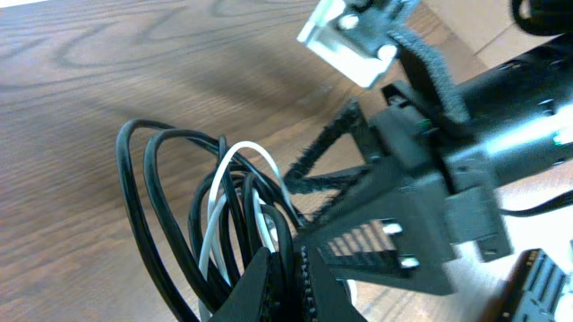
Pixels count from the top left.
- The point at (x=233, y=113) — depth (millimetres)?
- approximately 418 mm
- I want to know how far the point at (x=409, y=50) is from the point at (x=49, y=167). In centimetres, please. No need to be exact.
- approximately 37 cm
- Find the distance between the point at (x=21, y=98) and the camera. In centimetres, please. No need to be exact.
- approximately 33 cm
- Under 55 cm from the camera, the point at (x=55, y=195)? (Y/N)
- Y
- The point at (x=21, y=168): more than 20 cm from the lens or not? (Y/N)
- Y
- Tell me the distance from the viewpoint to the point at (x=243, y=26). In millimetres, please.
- approximately 498 mm
